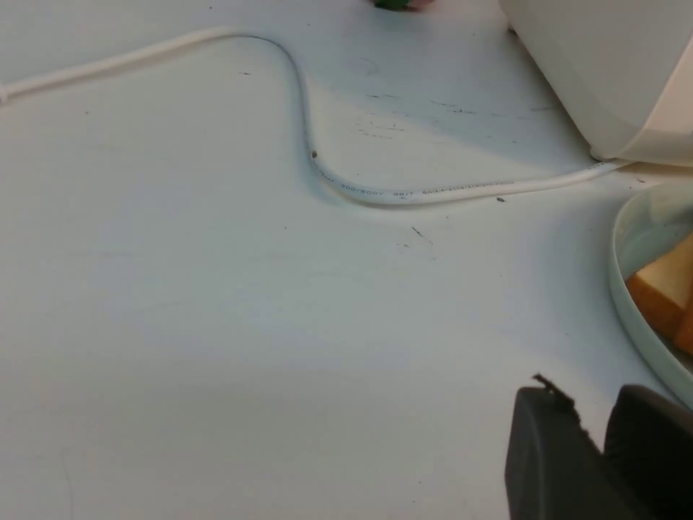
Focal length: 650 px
- How far back from the lens is point [151, 29]?
1) 0.400 m
2) 2.596 m
3) 1.392 m
4) 0.746 m
- 1
- Let me check the distance from point [151, 29] to point [356, 96].
1) 0.645 m
2) 0.224 m
3) 0.132 m
4) 0.380 m
- 3
- What distance is point [536, 330] from the camera at?
1) 0.079 m
2) 0.289 m
3) 0.188 m
4) 0.122 m
- 2
- Where along the depth axis is point [181, 460], counting from the camera?
1) 0.211 m
2) 0.119 m
- 1
- What depth would a depth sensor at the camera report for point [632, 438]?
1) 0.104 m
2) 0.048 m
3) 0.071 m
- 1
- Of point [478, 416] and point [356, 96], which lies nearer to the camera?
1) point [478, 416]
2) point [356, 96]
- 1
